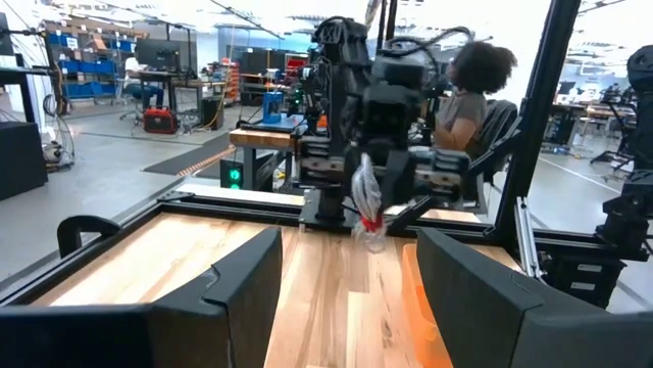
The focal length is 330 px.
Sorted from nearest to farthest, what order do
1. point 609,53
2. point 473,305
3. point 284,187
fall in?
point 473,305, point 284,187, point 609,53

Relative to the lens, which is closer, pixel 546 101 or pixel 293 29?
pixel 546 101

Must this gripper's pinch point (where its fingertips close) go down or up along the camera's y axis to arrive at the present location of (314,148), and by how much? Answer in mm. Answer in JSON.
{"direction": "up", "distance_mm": 96}

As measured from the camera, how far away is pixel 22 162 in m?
2.852

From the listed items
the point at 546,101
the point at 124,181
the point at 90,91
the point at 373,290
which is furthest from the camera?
the point at 90,91

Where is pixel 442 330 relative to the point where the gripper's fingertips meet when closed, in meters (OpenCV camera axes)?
(0.021, 0.020, -0.020)

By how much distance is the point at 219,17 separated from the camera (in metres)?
4.838

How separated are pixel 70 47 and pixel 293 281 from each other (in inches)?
223.23

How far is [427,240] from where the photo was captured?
10.0cm

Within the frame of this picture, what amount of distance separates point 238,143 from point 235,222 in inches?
46.69

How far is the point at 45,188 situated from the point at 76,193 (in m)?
0.325

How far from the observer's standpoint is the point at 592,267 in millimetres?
691

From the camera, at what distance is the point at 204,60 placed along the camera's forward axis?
5.109 m

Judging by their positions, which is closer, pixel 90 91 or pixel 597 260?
pixel 597 260

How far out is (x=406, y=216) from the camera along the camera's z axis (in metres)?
0.718

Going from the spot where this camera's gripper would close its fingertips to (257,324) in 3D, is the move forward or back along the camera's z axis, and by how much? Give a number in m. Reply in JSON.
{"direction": "back", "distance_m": 0.031}

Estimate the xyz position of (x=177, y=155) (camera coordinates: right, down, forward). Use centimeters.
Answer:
(-198.9, -40.5, 431.5)

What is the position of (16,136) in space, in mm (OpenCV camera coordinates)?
(-2658, -428, 2786)

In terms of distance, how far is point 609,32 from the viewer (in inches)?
166.32

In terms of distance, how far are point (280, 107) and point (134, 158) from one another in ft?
8.952

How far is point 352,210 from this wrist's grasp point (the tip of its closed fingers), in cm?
61.5

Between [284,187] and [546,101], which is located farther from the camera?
[284,187]

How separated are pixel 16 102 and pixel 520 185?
4.739 m

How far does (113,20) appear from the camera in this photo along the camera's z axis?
4.790 metres

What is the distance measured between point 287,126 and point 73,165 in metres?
3.086

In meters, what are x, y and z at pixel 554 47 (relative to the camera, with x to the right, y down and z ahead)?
(0.400, -0.246, 0.579)

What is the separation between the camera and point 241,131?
1906mm
